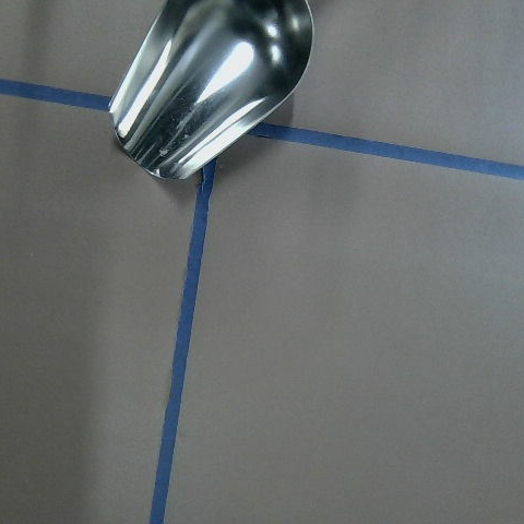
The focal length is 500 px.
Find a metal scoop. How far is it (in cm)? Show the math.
Position in the image: (210, 78)
Opposite edges: (143, 40), (273, 111)
Span in pixels = sqrt((273 - 143)^2 + (111 - 40)^2) = 148 px
Physical span: about 9.7 cm
Depth = focal length * physical span / span in pixels = 500 * 9.7 / 148 = 32.8 cm
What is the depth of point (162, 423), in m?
0.364
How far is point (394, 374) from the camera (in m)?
0.377
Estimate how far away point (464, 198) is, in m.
0.375
